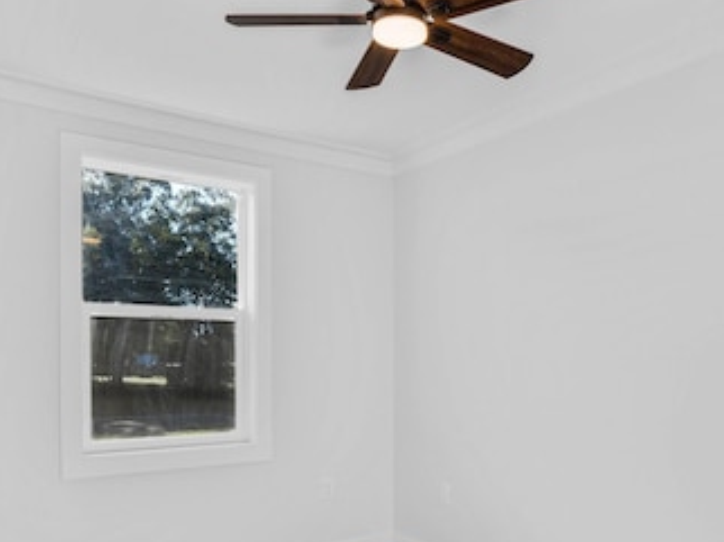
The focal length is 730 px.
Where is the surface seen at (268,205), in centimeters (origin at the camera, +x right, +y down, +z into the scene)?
(-51, -34, 420)

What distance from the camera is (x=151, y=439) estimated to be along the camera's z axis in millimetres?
3755

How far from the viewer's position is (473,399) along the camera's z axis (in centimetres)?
387

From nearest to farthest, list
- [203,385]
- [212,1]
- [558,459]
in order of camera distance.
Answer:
[212,1] < [558,459] < [203,385]

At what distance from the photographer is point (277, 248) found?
4.21 metres

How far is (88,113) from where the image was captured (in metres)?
3.71

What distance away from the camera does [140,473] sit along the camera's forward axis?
3.62 m

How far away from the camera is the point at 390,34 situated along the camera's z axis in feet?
7.65

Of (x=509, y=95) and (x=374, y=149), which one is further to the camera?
(x=374, y=149)

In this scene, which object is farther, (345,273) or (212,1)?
(345,273)

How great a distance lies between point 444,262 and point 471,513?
1.42 metres

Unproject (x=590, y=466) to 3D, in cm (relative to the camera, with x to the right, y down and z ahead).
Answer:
(105, 90, 316)

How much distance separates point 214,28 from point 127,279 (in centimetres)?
139

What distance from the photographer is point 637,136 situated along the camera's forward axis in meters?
3.12

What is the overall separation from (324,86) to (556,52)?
3.48ft

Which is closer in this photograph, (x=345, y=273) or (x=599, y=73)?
(x=599, y=73)

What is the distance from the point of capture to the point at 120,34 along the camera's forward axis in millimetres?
3080

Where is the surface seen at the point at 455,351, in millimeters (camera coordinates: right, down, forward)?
(529, 464, 4028)

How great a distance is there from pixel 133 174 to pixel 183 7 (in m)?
1.24

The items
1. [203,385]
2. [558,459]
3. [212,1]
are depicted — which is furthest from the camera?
[203,385]

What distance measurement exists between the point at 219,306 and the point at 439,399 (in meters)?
1.33

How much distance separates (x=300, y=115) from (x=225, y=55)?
2.44ft

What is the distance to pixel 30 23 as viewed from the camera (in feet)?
9.86
